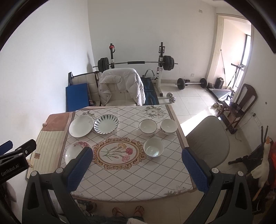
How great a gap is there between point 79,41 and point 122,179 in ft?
6.602

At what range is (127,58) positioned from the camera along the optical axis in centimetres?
212.4

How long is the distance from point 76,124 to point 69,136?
120 millimetres

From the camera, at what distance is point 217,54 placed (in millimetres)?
1832

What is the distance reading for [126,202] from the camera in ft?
1.304

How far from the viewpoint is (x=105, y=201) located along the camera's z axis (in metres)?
0.392

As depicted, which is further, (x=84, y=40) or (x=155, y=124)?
(x=84, y=40)

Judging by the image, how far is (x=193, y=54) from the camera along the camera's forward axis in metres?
2.027

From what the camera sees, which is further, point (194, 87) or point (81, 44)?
point (194, 87)

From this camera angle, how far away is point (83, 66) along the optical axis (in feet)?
5.237

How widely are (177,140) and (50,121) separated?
1.101m

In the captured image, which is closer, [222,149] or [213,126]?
[222,149]

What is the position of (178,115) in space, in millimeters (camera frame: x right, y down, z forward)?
(730, -36, 1791)

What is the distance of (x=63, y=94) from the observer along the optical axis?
1.087m

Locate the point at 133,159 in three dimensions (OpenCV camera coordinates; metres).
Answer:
(-0.020, 0.240, 0.562)

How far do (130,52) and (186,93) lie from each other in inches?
62.98

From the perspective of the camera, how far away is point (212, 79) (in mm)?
2400
